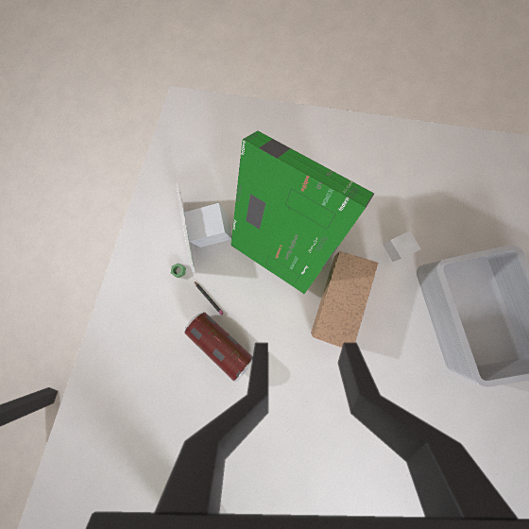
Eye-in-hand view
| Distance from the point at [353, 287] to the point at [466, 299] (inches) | 8 inches |
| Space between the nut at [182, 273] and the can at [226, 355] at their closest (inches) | 4 inches |
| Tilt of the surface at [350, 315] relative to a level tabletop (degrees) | 0 deg |
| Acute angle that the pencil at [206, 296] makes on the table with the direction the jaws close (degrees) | 47 deg |
